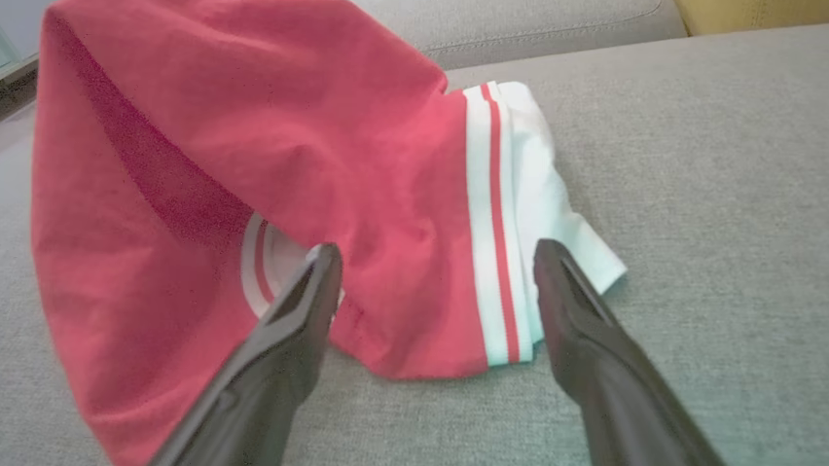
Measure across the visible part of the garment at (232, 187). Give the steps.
Real span ≈ 18.9 cm
Edges: (32, 247), (532, 98)
Span in pixels = √((532 − 32)² + (247 − 98)²) = 522 px
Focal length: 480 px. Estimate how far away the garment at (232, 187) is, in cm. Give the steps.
Distance from the camera = focal length × real span / span in pixels = 480 × 18.9 / 522 = 17.4 cm
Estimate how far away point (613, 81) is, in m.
0.292
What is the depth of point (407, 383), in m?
0.158
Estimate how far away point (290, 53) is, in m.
0.184
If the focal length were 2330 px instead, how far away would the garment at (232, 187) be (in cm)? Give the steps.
Distance from the camera = focal length × real span / span in pixels = 2330 × 18.9 / 522 = 84.4 cm
